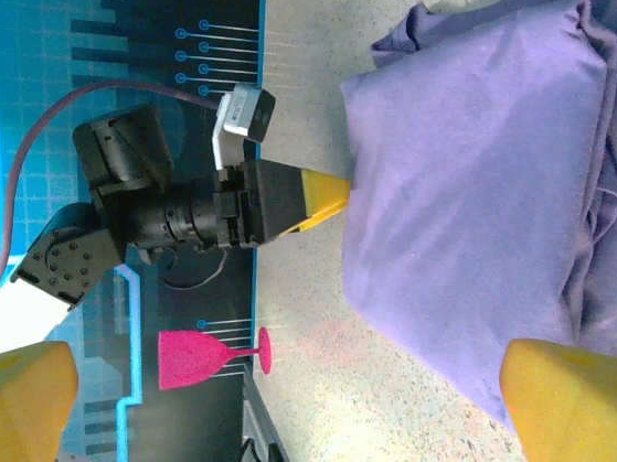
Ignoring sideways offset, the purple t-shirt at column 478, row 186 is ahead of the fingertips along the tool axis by 12.6 cm.
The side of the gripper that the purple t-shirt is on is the right.
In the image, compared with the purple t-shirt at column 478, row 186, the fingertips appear lower.
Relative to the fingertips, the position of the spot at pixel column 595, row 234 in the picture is higher.
